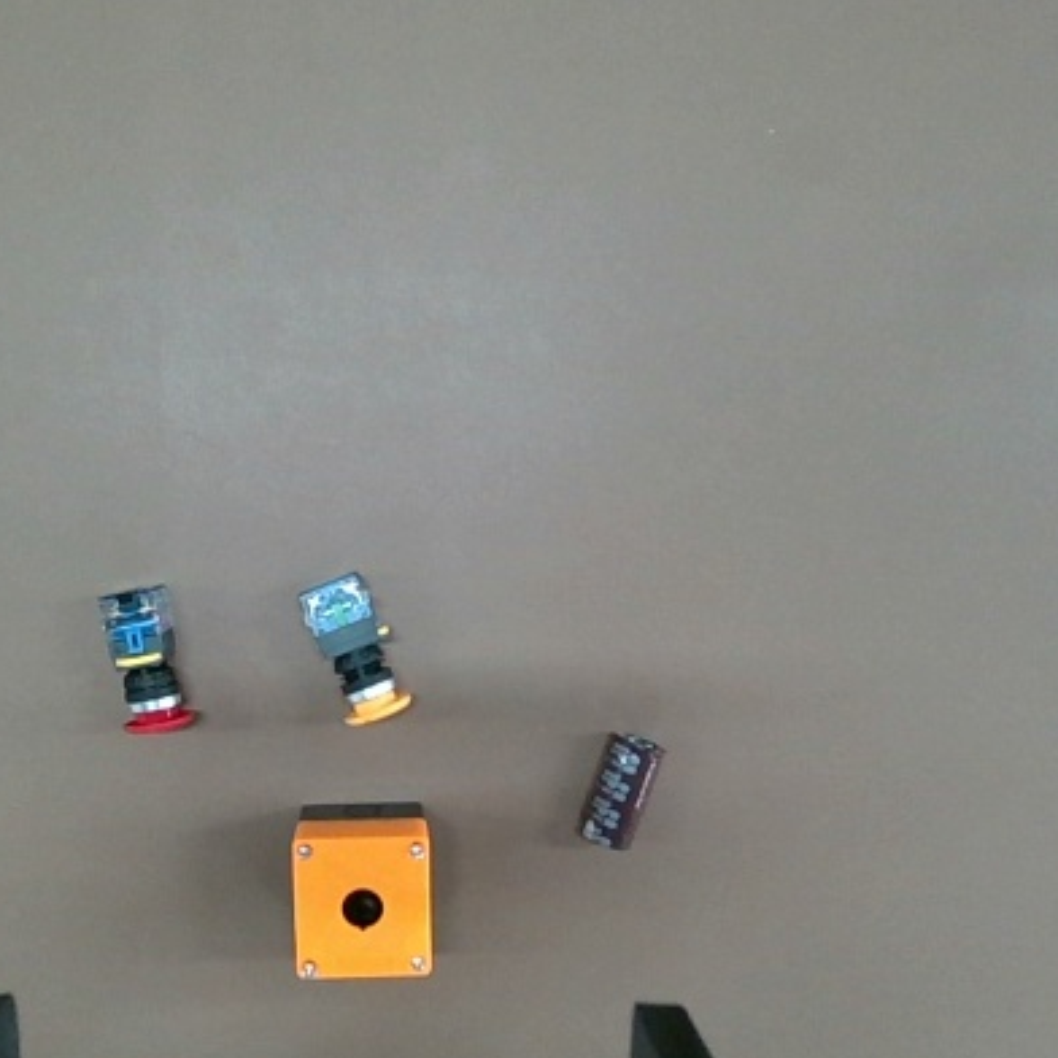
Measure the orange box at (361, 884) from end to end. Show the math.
True size ≈ 9.2 cm
Edges: (361, 805), (361, 975)
Size in pixels = 975 - 805 = 170 px
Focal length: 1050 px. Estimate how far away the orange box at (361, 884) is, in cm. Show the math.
Distance from the camera = focal length × true size / size in pixels = 1050 × 9.2 / 170 = 56.8 cm
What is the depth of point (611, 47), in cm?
54.7
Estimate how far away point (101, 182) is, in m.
0.551
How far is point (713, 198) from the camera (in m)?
0.561
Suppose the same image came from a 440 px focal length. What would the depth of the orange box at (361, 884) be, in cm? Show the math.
Distance from the camera = focal length × true size / size in pixels = 440 × 9.2 / 170 = 23.8 cm
